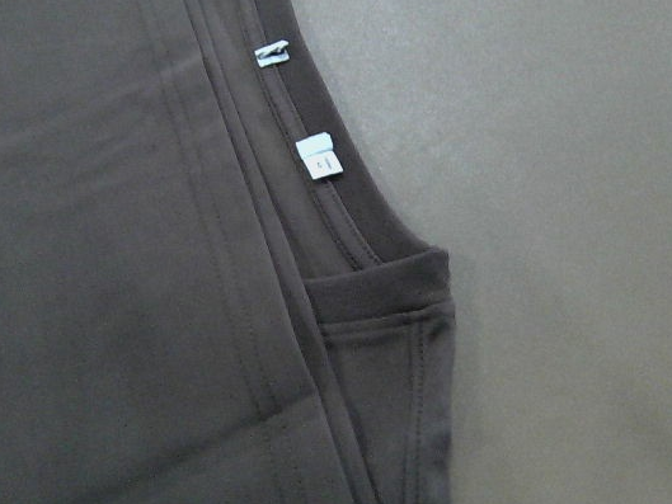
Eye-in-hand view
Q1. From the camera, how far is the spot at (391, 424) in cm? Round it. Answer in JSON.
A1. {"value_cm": 19}

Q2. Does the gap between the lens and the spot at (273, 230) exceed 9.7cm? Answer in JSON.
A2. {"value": true}

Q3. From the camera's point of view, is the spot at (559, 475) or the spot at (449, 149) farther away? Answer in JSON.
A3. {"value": "spot at (449, 149)"}

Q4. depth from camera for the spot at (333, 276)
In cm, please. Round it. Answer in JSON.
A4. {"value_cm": 21}

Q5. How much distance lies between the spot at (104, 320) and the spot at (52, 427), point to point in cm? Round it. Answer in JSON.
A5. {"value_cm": 4}

